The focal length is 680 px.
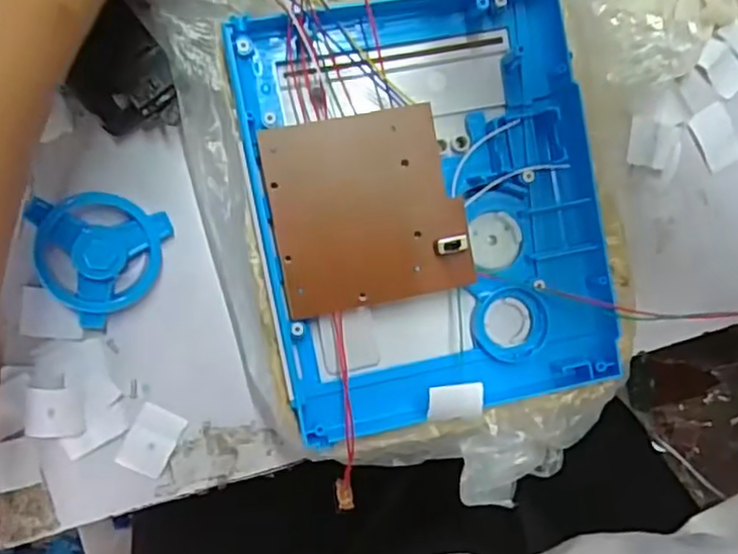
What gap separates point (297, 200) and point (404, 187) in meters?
0.042

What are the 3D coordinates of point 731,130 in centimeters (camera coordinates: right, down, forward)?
(17.4, -7.0, 32.8)

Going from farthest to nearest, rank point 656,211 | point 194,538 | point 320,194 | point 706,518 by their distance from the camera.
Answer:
point 194,538 → point 706,518 → point 656,211 → point 320,194

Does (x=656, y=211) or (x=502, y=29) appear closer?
(x=502, y=29)

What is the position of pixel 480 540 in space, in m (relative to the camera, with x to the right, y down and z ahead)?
(0.056, 0.133, 0.345)

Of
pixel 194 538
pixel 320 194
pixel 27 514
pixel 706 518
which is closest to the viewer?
pixel 320 194

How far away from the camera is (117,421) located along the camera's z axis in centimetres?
29.0

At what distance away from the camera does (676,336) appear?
1.076ft

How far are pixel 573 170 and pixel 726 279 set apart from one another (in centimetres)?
11.5

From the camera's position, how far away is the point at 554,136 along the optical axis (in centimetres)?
27.8

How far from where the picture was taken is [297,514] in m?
0.387

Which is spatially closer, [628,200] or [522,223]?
[522,223]

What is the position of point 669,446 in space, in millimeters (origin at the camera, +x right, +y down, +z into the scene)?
(422, 237, 956)

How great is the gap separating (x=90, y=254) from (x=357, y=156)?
11.2 cm

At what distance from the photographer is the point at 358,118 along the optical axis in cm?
26.2

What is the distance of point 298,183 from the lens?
0.260 m

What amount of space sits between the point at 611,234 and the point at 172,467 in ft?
0.689

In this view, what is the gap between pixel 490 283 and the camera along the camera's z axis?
0.284m

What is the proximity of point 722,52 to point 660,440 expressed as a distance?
0.759m

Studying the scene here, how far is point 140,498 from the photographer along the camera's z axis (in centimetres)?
29.4

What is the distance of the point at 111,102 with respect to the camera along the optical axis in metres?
0.273

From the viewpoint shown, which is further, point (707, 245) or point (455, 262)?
point (707, 245)

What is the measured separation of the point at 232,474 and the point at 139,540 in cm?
14.7
